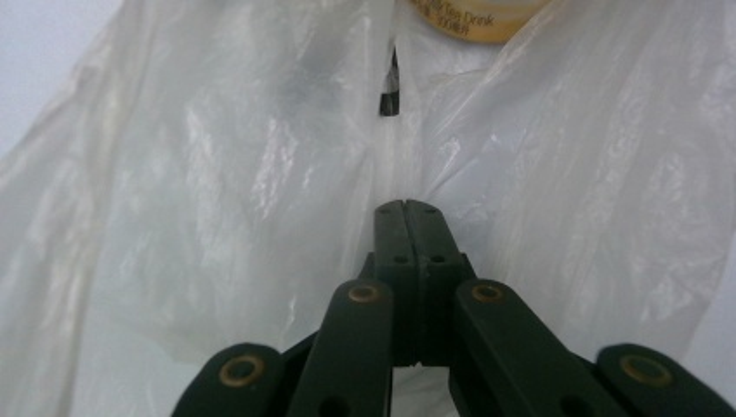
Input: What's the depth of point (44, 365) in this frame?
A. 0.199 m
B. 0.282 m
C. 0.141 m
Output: C. 0.141 m
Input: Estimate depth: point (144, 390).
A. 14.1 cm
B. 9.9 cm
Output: A. 14.1 cm
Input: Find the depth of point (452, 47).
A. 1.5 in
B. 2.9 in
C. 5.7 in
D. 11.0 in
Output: C. 5.7 in
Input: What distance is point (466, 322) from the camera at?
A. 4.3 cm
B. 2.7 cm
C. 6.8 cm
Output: C. 6.8 cm
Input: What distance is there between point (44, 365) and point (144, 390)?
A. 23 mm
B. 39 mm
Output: B. 39 mm
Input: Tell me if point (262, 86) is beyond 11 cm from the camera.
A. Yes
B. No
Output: A. Yes
